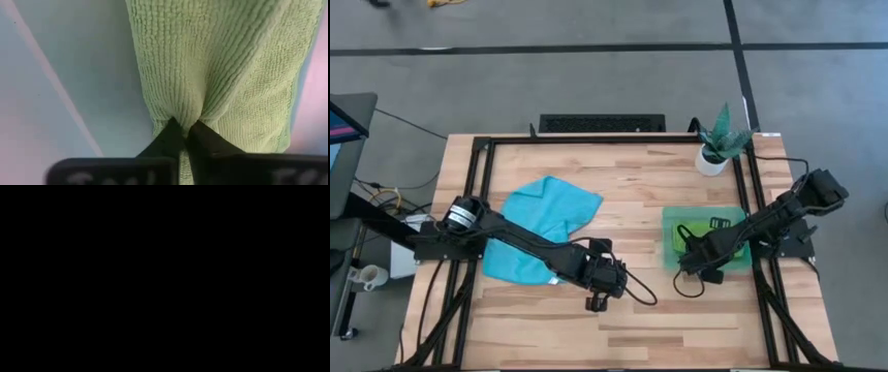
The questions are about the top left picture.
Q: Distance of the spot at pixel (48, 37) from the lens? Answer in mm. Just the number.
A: 69
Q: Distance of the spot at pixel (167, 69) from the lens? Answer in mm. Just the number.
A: 90
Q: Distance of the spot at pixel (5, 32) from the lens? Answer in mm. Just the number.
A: 65
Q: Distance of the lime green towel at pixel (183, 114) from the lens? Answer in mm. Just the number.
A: 98
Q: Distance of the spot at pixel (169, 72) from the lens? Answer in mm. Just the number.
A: 91
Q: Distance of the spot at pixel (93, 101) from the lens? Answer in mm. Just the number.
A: 88
